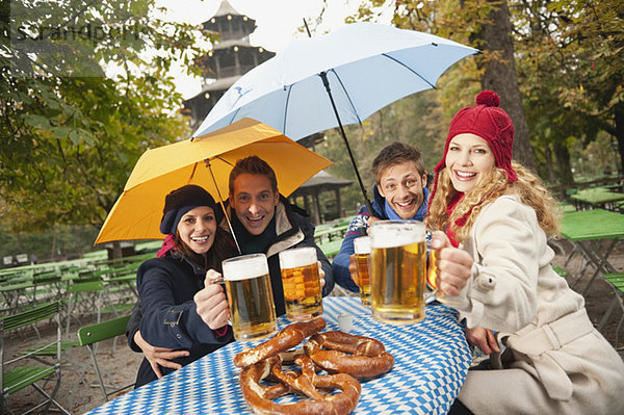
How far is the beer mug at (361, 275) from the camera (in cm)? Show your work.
Edge pixels: (362, 236), (364, 306)
Real size ≈ 29.1 cm
Size in the image = √((364 - 362)² + (306 - 236)²) = 70 px
Focal length ≈ 380 px
Depth = focal length × real size / size in the image = 380 × 29.1 / 70 = 158.0 cm
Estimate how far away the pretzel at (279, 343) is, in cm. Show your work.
Edge pixels: (236, 367), (323, 318)
Real size ≈ 34.2 cm
Size in the image = √((323 - 236)² + (367 - 318)²) = 100 px
Depth = focal length × real size / size in the image = 380 × 34.2 / 100 = 130.0 cm
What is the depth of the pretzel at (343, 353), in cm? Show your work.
Edge pixels: (304, 344), (392, 367)
Real size ≈ 30.8 cm
Size in the image = √((392 - 304)² + (367 - 344)²) = 91 px
Depth = focal length × real size / size in the image = 380 × 30.8 / 91 = 128.6 cm
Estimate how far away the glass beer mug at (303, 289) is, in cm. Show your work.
Edge pixels: (297, 247), (306, 321)
Real size ≈ 28.3 cm
Size in the image = √((306 - 297)² + (321 - 247)²) = 75 px
Depth = focal length × real size / size in the image = 380 × 28.3 / 75 = 143.4 cm
